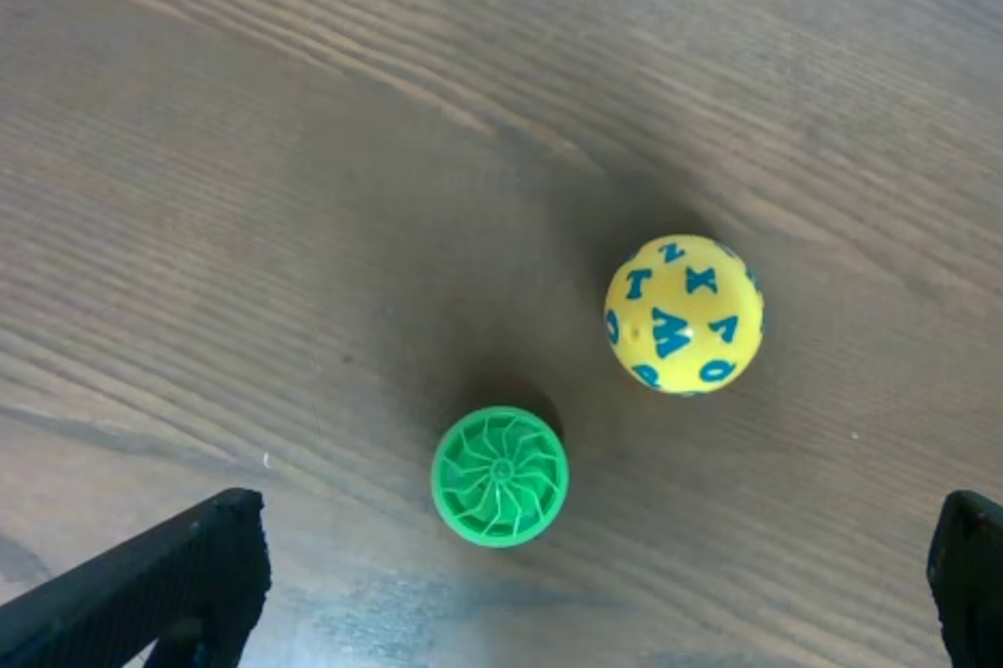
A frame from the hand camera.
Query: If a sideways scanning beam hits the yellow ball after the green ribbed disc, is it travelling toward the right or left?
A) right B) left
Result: A)
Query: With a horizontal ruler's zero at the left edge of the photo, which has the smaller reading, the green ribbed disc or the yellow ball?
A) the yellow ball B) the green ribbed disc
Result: B)
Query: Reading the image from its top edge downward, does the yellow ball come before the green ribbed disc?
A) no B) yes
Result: B)
